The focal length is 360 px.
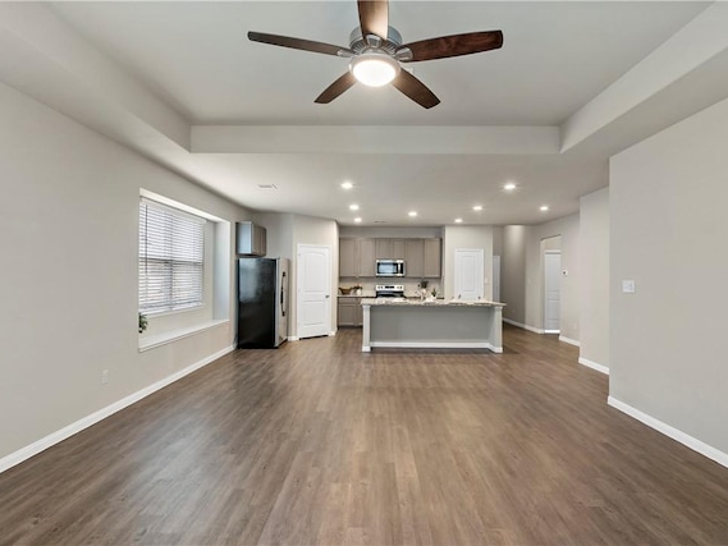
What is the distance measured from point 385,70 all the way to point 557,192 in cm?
425

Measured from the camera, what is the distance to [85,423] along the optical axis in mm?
3135

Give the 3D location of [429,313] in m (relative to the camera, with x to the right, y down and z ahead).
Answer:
(1.23, 0.76, 6.72)

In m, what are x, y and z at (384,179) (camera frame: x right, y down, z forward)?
(0.28, -1.22, 4.73)

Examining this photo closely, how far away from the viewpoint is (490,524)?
190 cm

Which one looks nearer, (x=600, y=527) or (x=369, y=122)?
(x=600, y=527)

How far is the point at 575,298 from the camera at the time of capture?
23.0 feet

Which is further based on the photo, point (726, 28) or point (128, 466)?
point (128, 466)

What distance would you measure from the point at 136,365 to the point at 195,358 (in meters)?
1.31

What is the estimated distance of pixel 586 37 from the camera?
7.54 ft

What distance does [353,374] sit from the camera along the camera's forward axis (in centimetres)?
492

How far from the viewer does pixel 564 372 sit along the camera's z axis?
4974mm

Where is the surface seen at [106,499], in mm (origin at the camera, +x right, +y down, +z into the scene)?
(-1497, 1322, 2157)

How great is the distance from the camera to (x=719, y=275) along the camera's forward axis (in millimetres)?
2555

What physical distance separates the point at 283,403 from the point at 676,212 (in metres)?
3.97

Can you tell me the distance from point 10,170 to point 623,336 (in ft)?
17.3

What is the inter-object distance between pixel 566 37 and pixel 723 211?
169 centimetres

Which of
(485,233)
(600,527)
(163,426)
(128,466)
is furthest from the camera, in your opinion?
(485,233)

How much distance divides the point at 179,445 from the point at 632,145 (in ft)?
15.7

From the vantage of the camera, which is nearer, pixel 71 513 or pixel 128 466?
pixel 71 513

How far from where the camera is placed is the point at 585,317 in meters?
5.37

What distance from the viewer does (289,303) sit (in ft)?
24.6

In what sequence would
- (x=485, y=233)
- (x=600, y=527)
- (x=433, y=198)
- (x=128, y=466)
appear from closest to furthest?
1. (x=600, y=527)
2. (x=128, y=466)
3. (x=433, y=198)
4. (x=485, y=233)
